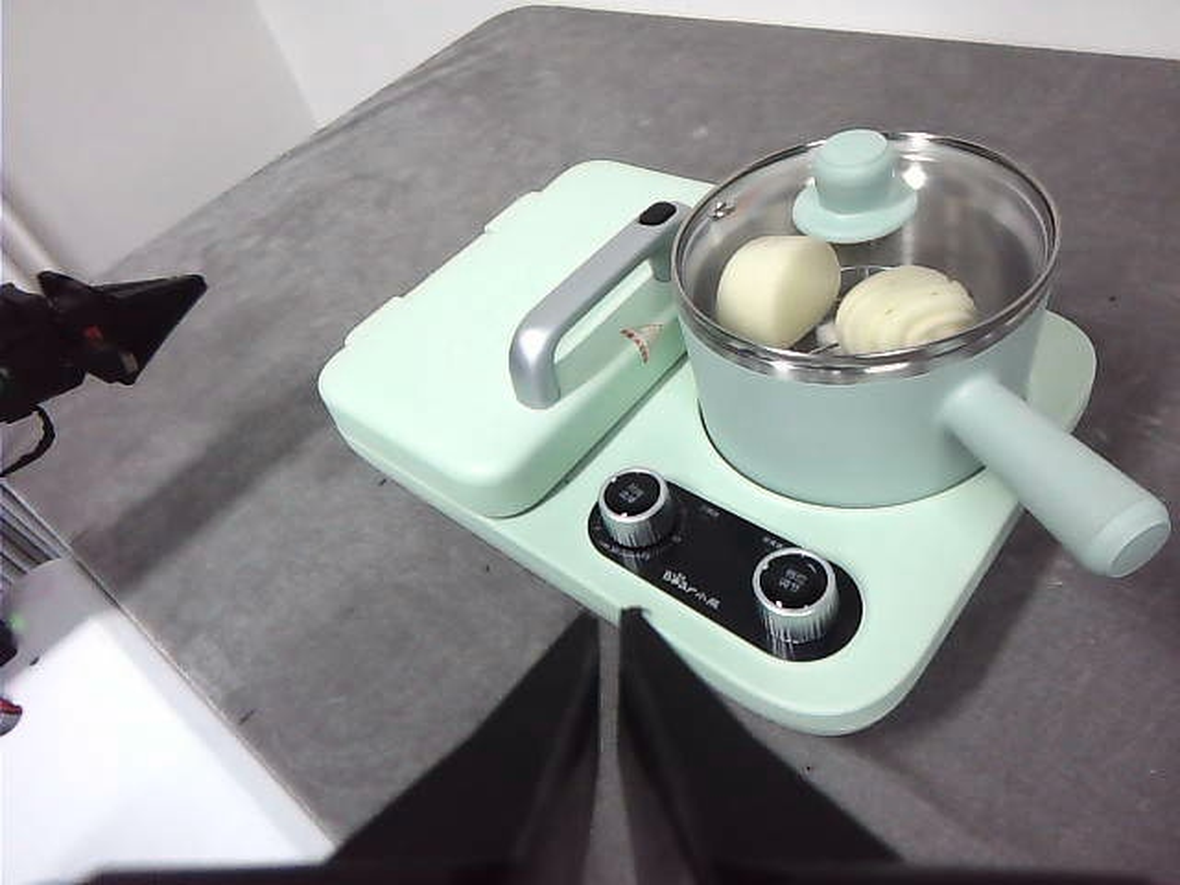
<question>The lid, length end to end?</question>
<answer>15.5 centimetres</answer>
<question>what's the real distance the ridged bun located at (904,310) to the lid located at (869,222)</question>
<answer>4.4 centimetres</answer>
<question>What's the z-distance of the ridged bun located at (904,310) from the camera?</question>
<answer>35.5 centimetres</answer>
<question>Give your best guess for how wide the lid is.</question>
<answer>10.2 centimetres</answer>
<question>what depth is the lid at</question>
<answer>33.5 centimetres</answer>
